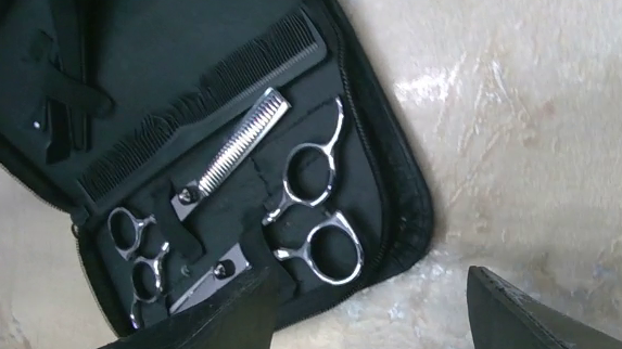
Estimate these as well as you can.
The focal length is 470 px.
Reading the image from its top edge downward, does the thin black clip near (67, 35) come before the long black comb near (205, 111)?
Yes.
After applying np.flipud to the image, which would appear lower, the thin black clip near (67, 35) or the long black comb near (205, 111)?
The thin black clip.
Told to pick the object farther right in the photo, which should the robot choose: the thin black clip near (67, 35) or the long black comb near (205, 111)?
The long black comb.
Seen from the wrist camera, should the robot steer its gripper right or left to approach the thin black clip near (67, 35)?
Left.
Which of left or right would make the claim 'the long black comb near (205, 111) isn't on the gripper's ___' the truth, judging by the camera view?
Right.
